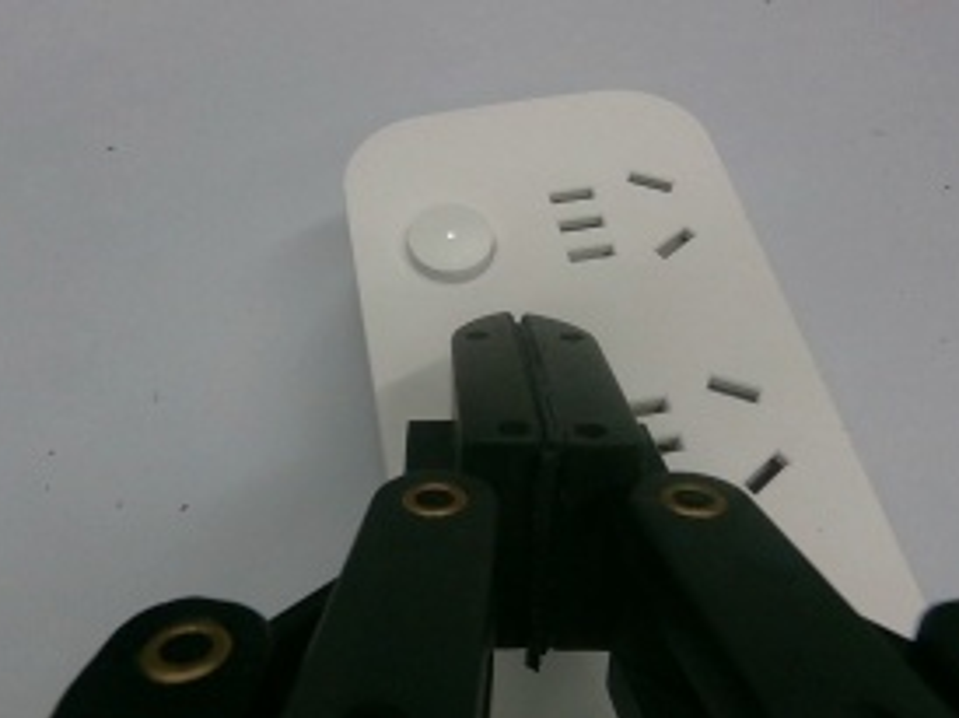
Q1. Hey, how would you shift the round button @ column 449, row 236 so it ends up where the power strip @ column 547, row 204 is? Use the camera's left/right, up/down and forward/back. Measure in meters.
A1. Right 0.017 m; up 0.007 m; forward 0.005 m.

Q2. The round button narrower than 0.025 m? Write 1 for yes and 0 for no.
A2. 1

